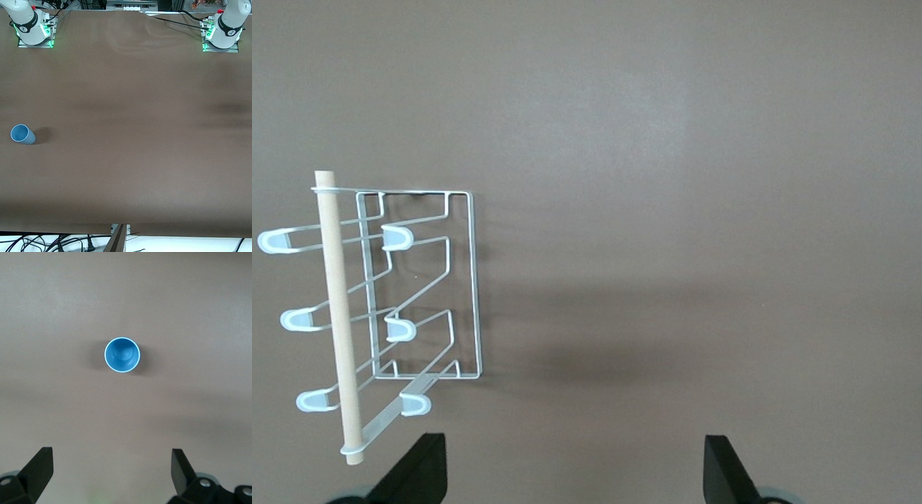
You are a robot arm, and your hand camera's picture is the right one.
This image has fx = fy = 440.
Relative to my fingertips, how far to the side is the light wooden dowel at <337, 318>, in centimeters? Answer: 21.0 cm left
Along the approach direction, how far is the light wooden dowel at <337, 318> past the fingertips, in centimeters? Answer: About 19.2 cm
